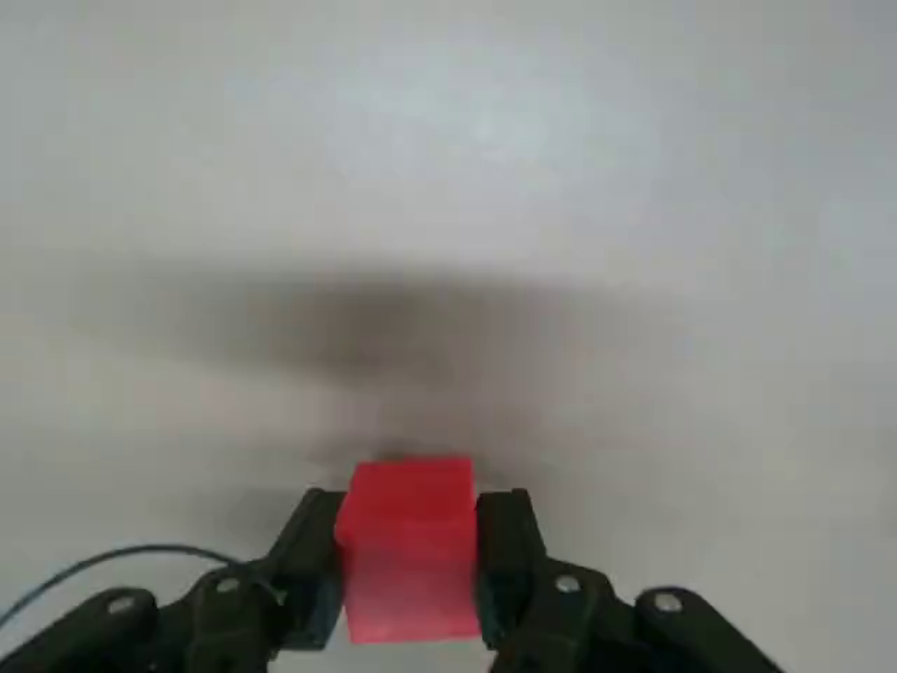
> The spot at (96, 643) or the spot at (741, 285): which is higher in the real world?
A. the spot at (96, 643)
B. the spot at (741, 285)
A
